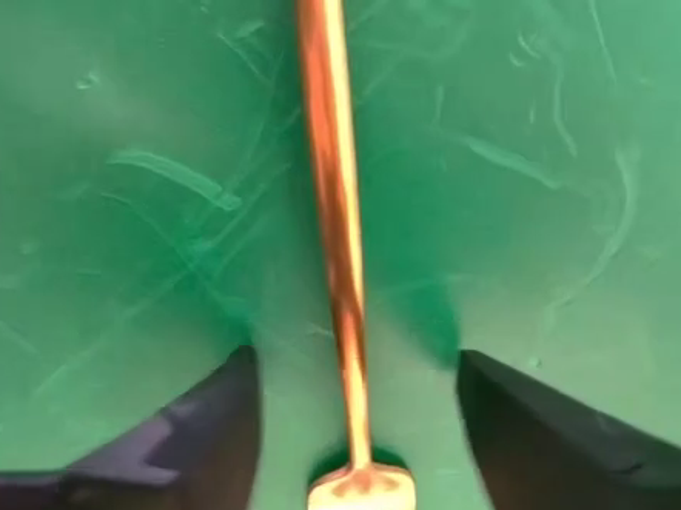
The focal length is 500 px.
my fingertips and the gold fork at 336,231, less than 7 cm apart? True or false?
true

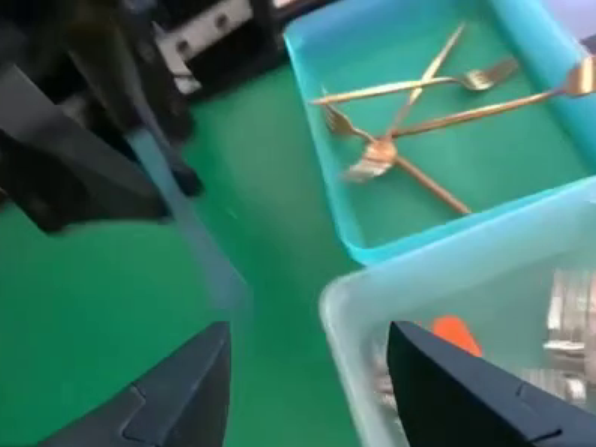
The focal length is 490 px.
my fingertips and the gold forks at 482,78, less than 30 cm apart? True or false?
false

